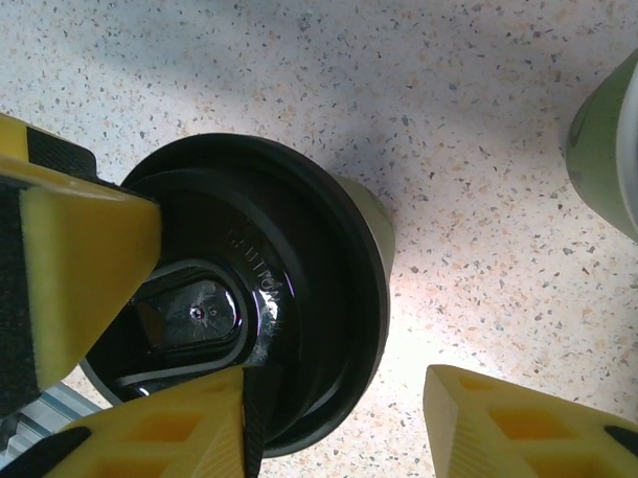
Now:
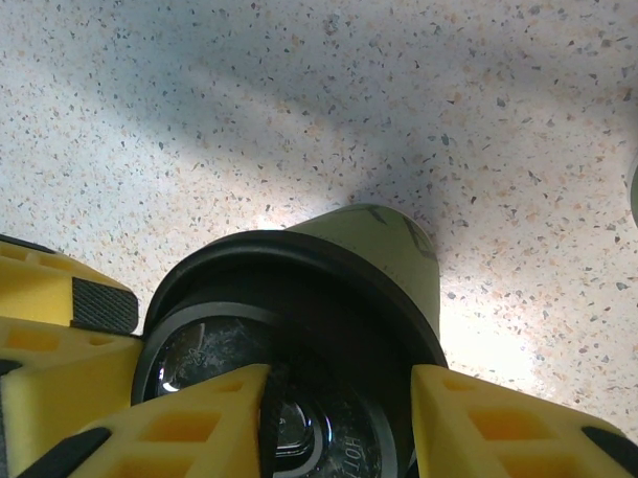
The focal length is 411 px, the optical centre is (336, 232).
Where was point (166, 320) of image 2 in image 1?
moved
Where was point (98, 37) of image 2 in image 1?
[90, 35]
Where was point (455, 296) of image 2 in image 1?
[418, 270]
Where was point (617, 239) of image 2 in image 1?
[560, 206]
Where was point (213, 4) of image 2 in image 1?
[200, 5]
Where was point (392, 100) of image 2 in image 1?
[358, 87]
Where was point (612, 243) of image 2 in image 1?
[556, 210]
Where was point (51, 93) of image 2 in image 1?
[39, 88]
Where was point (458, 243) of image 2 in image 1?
[419, 217]
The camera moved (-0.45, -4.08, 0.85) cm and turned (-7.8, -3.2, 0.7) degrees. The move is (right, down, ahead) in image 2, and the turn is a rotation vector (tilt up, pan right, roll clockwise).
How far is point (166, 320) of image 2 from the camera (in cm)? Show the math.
Match in image 1: it moved, so can't triangulate
Depth by eye: about 9.5 cm
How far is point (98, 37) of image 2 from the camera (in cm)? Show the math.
Match in image 1: (90, 35)
Lens distortion: small
Without the rotation = (90, 35) rotated by (7.8, 3.2, -0.7) degrees = (100, -28)
Disparity in y = -28 - 37 = -65 px
Pixels from centre = -28 - 232 = -260 px
Depth = (focal length * move down - pixels from centre * move ahead) / disparity = (411 * (-4.08) - (-260) * 0.85) / (-65) = (-1676.88 - (-221)) / (-65) = -1455.88 / (-65) = 22.4 cm
